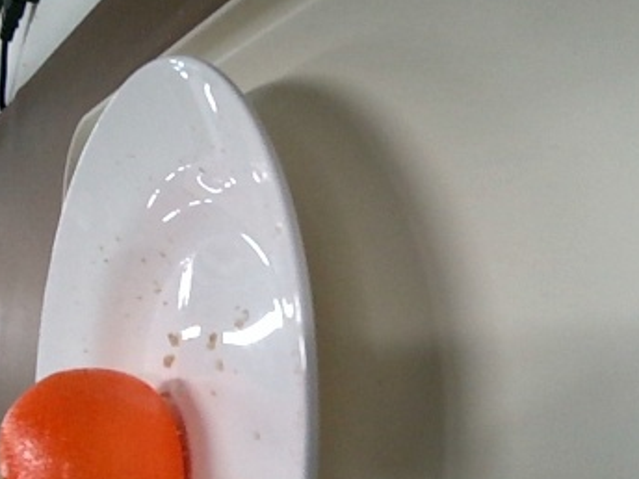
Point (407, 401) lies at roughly 17.3 centimeters from the camera.
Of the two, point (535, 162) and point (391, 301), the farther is point (391, 301).
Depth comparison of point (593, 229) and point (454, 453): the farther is point (454, 453).
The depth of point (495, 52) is 16.4 centimeters.
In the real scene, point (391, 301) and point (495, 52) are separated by 6.4 centimeters, point to point.
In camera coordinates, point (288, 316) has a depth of 15.5 centimeters.
